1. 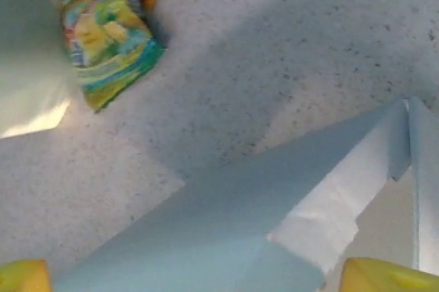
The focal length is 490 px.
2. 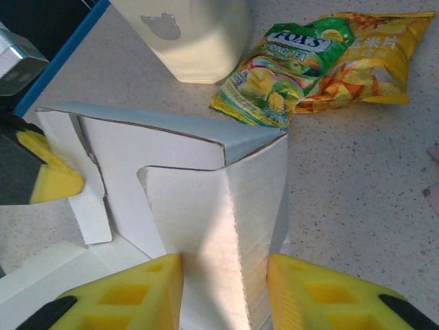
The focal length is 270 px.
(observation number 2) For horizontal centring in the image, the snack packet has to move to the left.
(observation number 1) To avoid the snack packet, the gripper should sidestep right.
